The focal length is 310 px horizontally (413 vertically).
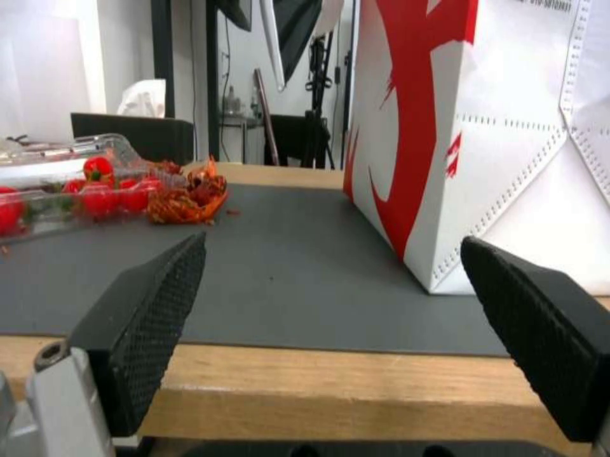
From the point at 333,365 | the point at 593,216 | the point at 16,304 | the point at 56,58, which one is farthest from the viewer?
the point at 56,58

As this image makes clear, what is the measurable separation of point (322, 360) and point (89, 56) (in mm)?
830

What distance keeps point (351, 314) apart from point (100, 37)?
0.843m

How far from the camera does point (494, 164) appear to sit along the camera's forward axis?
0.210 m

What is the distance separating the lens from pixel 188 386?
0.137 metres

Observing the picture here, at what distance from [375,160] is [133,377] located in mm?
280

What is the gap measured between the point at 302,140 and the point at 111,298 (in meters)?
2.712

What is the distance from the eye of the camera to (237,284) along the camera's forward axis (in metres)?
0.221

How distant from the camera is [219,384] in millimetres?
138

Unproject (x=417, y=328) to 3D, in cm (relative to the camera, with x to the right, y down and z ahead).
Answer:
(6.7, 4.5, 18.2)

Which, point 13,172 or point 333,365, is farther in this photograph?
point 13,172

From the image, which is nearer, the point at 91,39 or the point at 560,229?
the point at 560,229

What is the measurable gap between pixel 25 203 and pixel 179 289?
0.886 feet

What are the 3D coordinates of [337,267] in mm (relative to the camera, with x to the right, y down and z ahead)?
(26, 25, 253)

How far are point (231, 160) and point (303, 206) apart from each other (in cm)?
155.6

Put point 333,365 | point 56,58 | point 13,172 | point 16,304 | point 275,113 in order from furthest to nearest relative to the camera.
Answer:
point 275,113
point 56,58
point 13,172
point 16,304
point 333,365

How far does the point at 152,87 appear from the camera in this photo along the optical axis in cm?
70.3

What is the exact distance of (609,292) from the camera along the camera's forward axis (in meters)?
0.235

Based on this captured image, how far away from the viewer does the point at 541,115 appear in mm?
211

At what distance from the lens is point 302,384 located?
14.1cm

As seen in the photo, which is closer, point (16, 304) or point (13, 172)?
point (16, 304)

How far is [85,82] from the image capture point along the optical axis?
701 millimetres

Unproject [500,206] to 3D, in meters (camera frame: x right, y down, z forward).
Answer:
(0.138, -0.011, 0.216)
